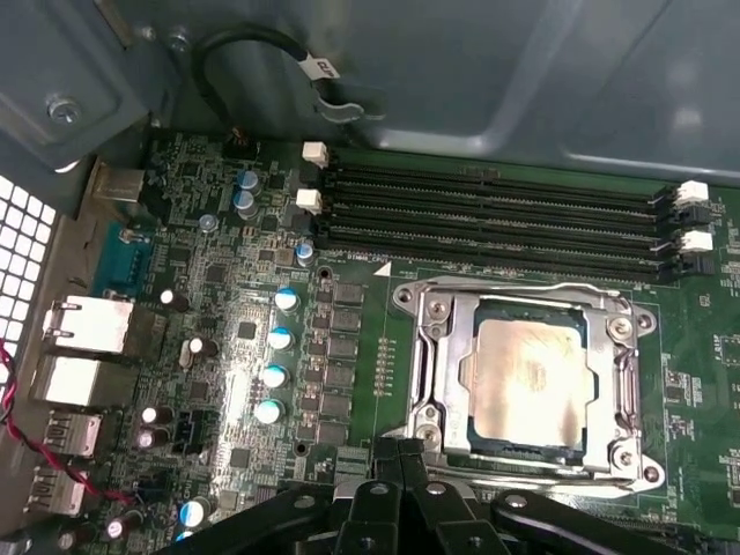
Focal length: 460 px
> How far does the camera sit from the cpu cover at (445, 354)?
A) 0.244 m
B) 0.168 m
B)
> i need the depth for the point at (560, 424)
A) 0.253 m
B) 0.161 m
B)
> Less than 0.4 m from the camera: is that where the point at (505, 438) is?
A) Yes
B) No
A)
